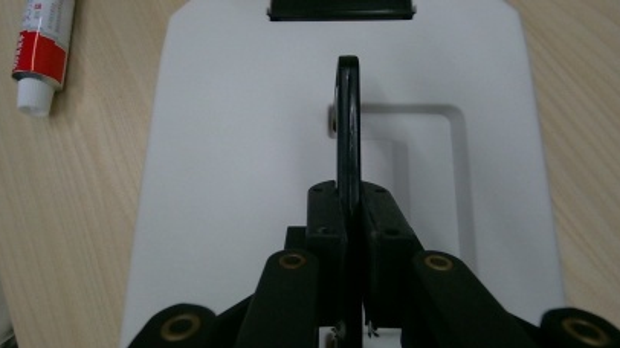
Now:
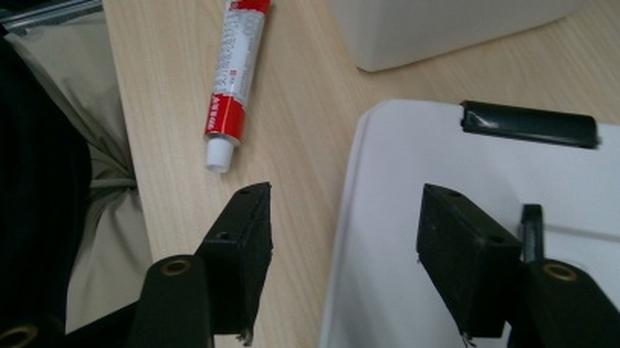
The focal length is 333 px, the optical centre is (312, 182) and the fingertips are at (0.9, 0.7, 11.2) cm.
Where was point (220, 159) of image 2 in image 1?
[34, 100]
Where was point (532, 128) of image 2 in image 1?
[345, 4]
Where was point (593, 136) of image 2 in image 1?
[408, 5]
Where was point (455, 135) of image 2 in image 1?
[263, 27]
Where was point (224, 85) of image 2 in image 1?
[28, 20]
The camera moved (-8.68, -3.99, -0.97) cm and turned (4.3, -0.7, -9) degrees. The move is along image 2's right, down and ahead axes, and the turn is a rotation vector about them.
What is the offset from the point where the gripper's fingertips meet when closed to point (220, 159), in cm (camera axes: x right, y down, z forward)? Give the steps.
Same point in image 1: (34, 100)
Lens distortion: small
With the camera's turn undone = (34, 100) rotated by (-4.3, 0.7, 9) degrees = (60, 86)
Disparity in x = 60 - 220 = -160 px
Pixels from centre = 60 - 312 = -252 px
Depth = (focal length * move right - pixels from centre * move ahead) / disparity = (333 * (-8.68) - (-252) * (-0.97)) / (-160) = (-2890.44 - 244.44) / (-160) = -3134.88 / (-160) = 19.6 cm
Right of the camera = (x - centre x) * depth / focal length = (220 - 312) * 19.6 / 333 = -5.4 cm
Down from the camera = (y - centre y) * depth / focal length = (159 - 182) * 19.6 / 333 = -1.4 cm
From the fingertips = (right, down, depth) - fingertips = (-5.4, -1.4, 19.6) - (0.9, 0.7, 11.2) = (-6.3, -2.1, 8.4) cm
Between the fingers? no
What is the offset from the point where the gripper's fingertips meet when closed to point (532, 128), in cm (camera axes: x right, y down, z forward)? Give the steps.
Same point in image 1: (345, 4)
Lens distortion: small
With the camera's turn undone = (345, 4) rotated by (-4.3, 0.7, 9) degrees = (372, 42)
Disparity in x = 372 - 532 = -160 px
Pixels from centre = 372 - 312 = 60 px
Depth = (focal length * move right - pixels from centre * move ahead) / disparity = (333 * (-8.68) - 60 * (-0.97)) / (-160) = (-2890.44 - (-58.2)) / (-160) = -2832.24 / (-160) = 17.7 cm
Right of the camera = (x - centre x) * depth / focal length = (532 - 312) * 17.7 / 333 = 11.7 cm
Down from the camera = (y - centre y) * depth / focal length = (128 - 182) * 17.7 / 333 = -2.9 cm
From the fingertips = (right, down, depth) - fingertips = (11.7, -2.9, 17.7) - (0.9, 0.7, 11.2) = (10.8, -3.6, 6.5) cm
Between the fingers? no
